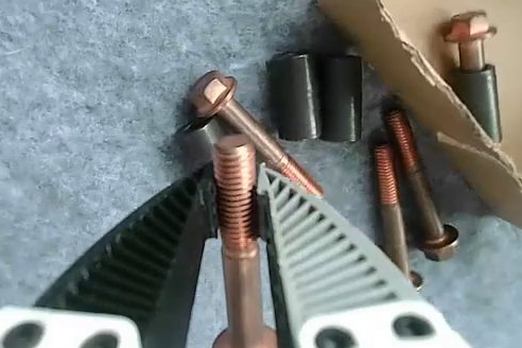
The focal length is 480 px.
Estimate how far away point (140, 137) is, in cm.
18.7
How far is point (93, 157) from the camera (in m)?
0.183
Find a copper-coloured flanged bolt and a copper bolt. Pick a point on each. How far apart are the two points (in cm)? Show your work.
Copper-coloured flanged bolt: pixel (440, 237), depth: about 22.1 cm
Copper bolt: pixel (211, 96), depth: about 17.9 cm
Offset in the image plane: about 12.1 cm
Depth offset = 22.1 - 17.9 = 4.2 cm
Straight-line distance = sqrt(offset in the image plane^2 + depth offset^2) = sqrt(12.1^2 + 4.2^2) = 12.8 cm
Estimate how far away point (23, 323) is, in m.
0.074
